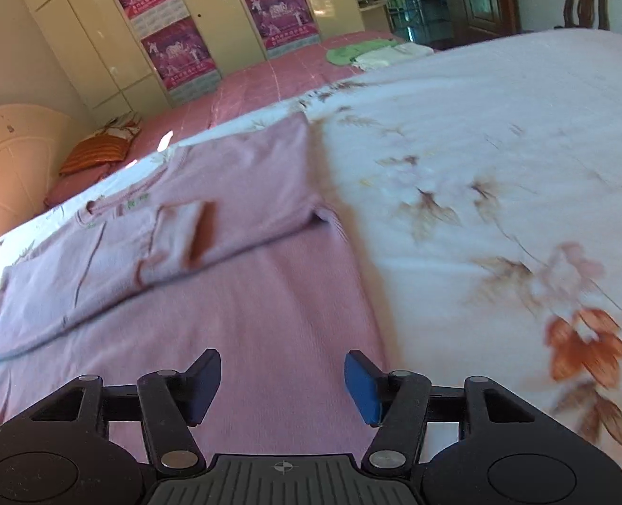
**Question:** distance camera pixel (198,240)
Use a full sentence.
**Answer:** The camera sees pixel (198,240) at a depth of 11.7 in.

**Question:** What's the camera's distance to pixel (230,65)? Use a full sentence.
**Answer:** Looking through the camera, pixel (230,65) is about 83.5 in away.

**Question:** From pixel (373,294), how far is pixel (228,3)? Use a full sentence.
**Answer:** A straight line from pixel (373,294) to pixel (228,3) would be 93.5 in long.

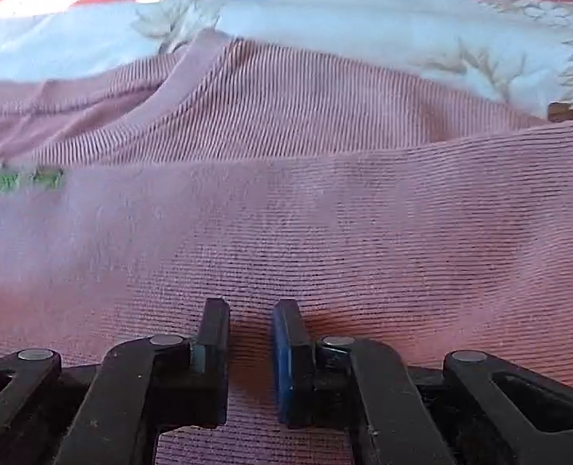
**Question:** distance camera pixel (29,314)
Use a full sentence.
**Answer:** The camera sees pixel (29,314) at a depth of 6.8 in.

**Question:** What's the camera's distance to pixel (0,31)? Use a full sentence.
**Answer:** Looking through the camera, pixel (0,31) is about 12.7 in away.

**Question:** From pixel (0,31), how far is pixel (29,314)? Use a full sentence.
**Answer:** A straight line from pixel (0,31) to pixel (29,314) would be 9.2 in long.

